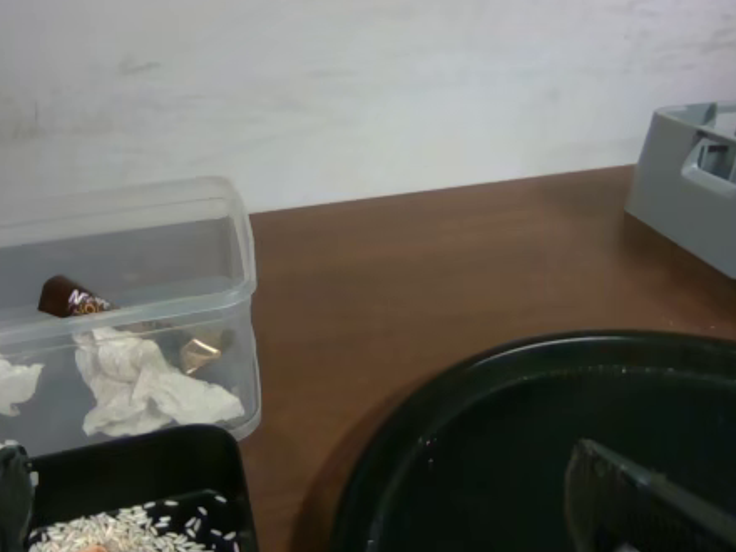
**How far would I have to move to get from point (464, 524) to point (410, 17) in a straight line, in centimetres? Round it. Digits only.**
49

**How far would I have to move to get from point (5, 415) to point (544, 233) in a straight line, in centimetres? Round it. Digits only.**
49

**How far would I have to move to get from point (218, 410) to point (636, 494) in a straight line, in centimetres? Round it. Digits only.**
28

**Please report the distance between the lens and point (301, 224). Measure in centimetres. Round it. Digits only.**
59

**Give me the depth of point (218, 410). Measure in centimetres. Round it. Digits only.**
32

